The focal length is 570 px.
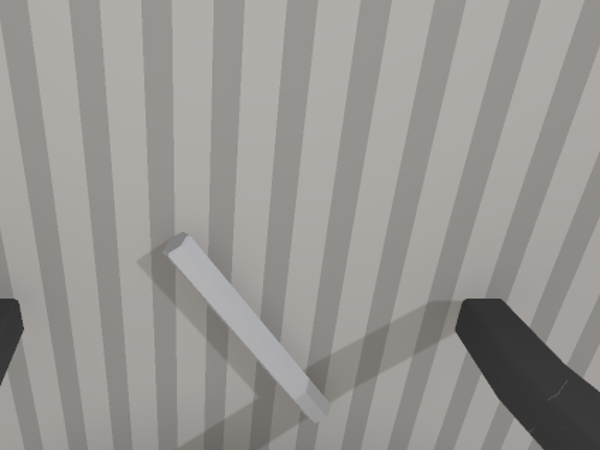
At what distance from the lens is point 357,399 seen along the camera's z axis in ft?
0.51

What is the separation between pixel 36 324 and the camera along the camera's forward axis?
0.13 metres

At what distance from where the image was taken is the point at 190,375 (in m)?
0.14

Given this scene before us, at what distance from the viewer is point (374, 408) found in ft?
0.52

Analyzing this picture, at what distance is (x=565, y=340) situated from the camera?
15.3cm

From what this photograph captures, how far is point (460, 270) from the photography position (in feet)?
0.45

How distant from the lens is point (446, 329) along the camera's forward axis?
146 mm

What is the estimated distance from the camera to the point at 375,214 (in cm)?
12.7

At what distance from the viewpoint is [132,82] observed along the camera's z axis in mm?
104
